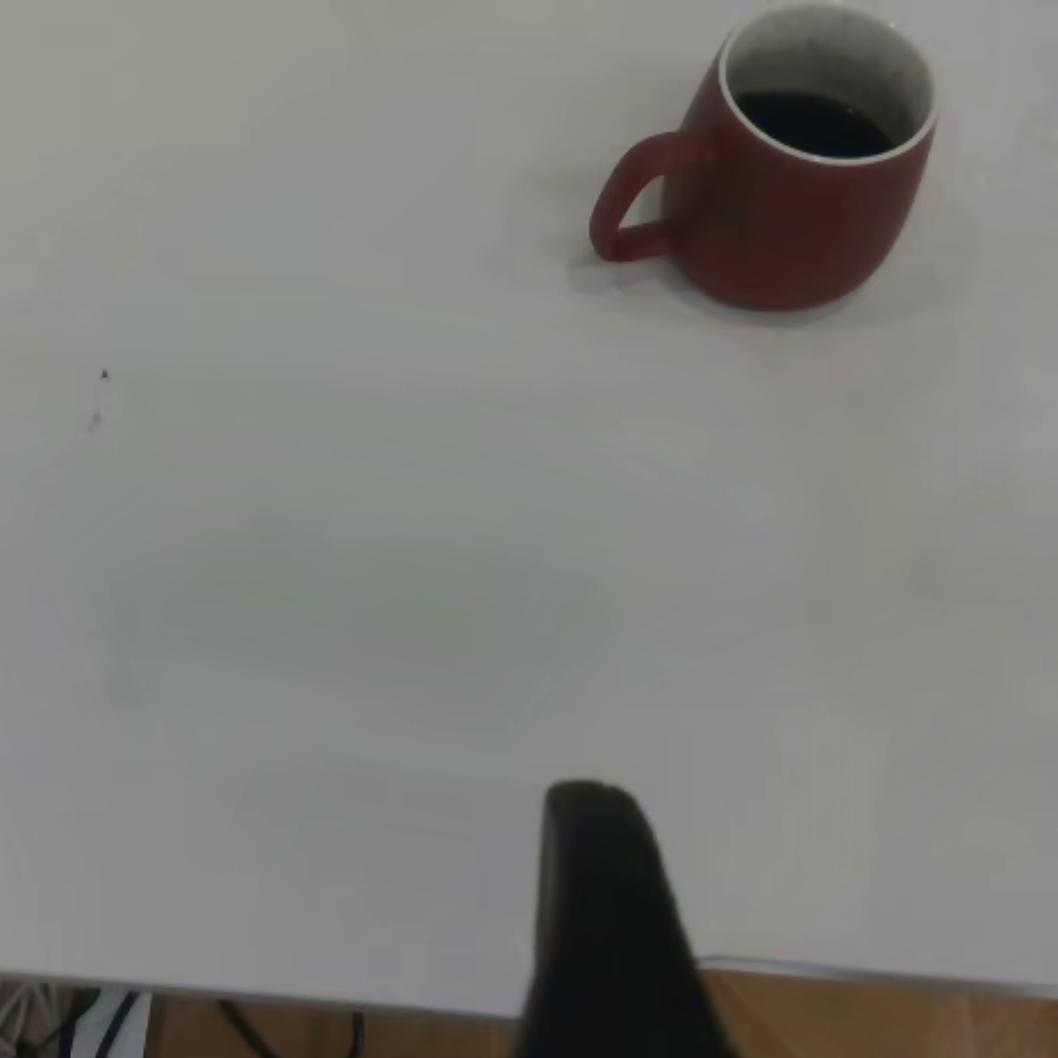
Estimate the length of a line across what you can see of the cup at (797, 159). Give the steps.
True size ≈ 9.0 cm
Edge pixels: (686, 117), (914, 203)
Apparent size = √((914 - 686)² + (203 - 117)²) = 244 px
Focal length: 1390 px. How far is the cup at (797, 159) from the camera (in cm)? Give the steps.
Depth = focal length × true size / apparent size = 1390 × 9.0 / 244 = 51.3 cm
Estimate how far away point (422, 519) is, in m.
0.540
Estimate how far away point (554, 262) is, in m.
0.589
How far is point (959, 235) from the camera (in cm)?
58.7
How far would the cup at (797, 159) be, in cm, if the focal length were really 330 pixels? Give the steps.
Depth = focal length × true size / apparent size = 330 × 9.0 / 244 = 12.2 cm
